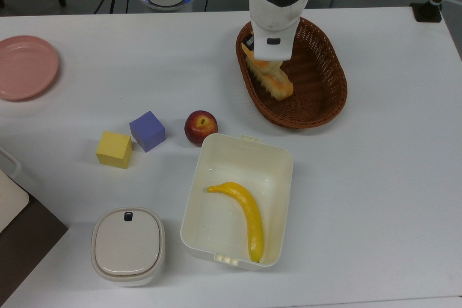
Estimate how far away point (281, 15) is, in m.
0.523
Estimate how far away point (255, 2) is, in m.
0.524
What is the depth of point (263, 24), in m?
0.607
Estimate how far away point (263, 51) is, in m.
0.643
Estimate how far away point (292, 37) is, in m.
0.628
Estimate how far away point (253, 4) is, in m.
0.543
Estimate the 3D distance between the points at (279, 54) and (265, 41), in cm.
3.3
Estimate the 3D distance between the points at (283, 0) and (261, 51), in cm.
15.1
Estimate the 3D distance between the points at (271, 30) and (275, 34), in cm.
1.4
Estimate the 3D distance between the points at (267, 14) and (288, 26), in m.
0.089
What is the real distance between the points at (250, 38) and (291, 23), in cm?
15.0
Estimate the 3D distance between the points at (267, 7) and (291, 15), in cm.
4.4
